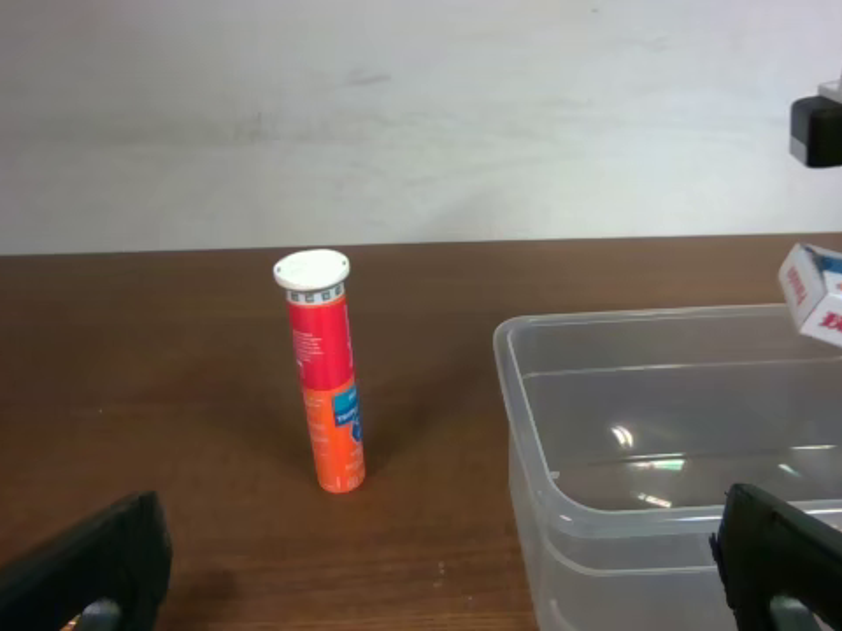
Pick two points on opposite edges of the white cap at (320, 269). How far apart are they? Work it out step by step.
Actual span ~ 3.4 cm
Endpoints: (274, 269), (348, 269)
Span in pixels = 348 - 274 = 74 px
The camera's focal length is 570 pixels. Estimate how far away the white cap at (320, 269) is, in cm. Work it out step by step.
Distance from the camera = focal length * actual span / span in pixels = 570 * 3.4 / 74 = 26.2 cm
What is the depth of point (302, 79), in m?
0.546
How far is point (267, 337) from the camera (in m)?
0.468
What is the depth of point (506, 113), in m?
0.573
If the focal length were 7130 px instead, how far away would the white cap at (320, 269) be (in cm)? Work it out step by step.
Distance from the camera = focal length * actual span / span in pixels = 7130 * 3.4 / 74 = 327.6 cm
